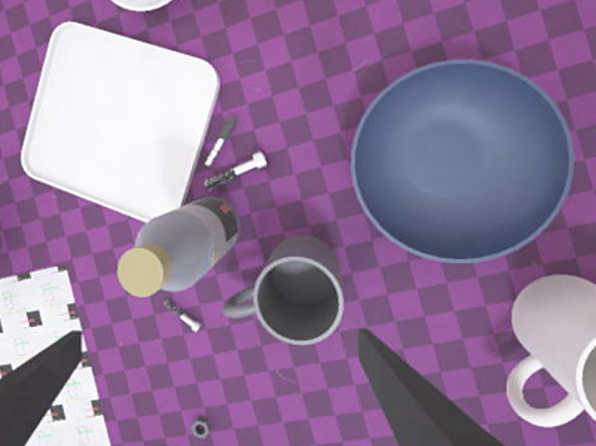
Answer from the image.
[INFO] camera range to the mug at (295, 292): 37 centimeters
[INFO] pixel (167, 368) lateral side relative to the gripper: left
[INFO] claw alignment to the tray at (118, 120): left: 12 centimeters; up: 11 centimeters
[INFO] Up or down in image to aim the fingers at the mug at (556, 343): down
